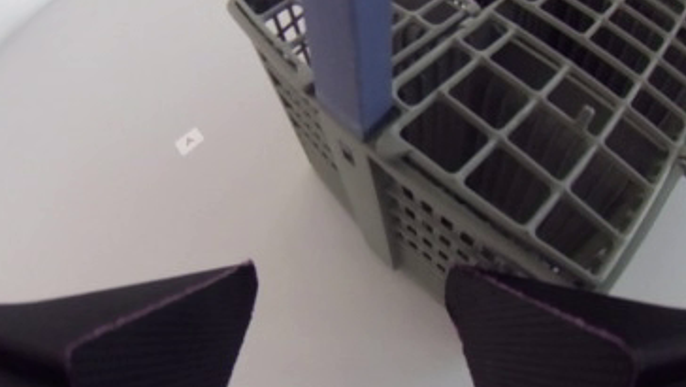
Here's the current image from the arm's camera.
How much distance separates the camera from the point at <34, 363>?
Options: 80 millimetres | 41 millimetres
41 millimetres
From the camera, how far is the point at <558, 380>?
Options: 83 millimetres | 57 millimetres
57 millimetres
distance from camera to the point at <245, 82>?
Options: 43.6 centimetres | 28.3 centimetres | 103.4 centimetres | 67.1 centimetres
28.3 centimetres
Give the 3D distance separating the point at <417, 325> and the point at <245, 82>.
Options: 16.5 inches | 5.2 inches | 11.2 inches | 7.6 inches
7.6 inches
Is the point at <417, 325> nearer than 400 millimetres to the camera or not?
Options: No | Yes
Yes
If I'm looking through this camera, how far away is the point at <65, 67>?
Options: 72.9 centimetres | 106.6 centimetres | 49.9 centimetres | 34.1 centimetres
34.1 centimetres
